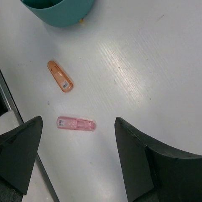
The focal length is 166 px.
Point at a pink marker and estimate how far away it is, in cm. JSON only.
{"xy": [75, 124], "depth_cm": 35.3}
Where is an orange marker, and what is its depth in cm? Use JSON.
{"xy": [60, 75], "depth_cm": 37.1}
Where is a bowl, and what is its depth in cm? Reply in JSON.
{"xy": [60, 12], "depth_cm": 31.1}
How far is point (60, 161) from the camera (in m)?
0.371
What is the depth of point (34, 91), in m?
0.404
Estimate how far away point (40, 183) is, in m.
0.378
